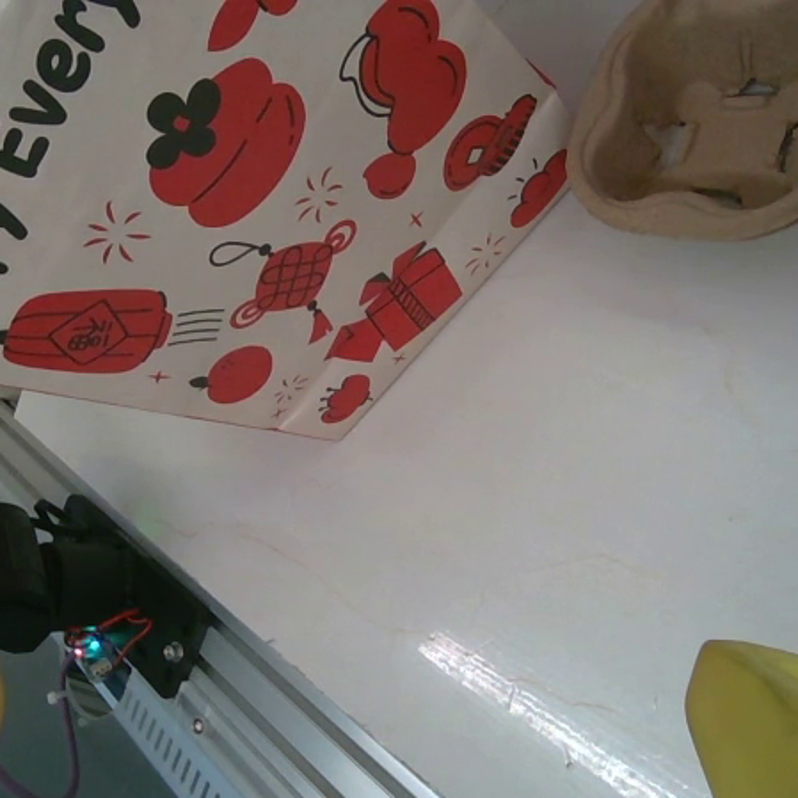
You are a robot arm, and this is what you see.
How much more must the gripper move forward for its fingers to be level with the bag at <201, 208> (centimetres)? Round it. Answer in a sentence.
The fingertips would draw level with the bag at <201, 208> after a forward move of 19 centimetres.
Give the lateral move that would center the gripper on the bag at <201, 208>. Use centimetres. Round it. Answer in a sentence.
In the left-right direction, the bag at <201, 208> is displaced from the claw by 5 centimetres left.
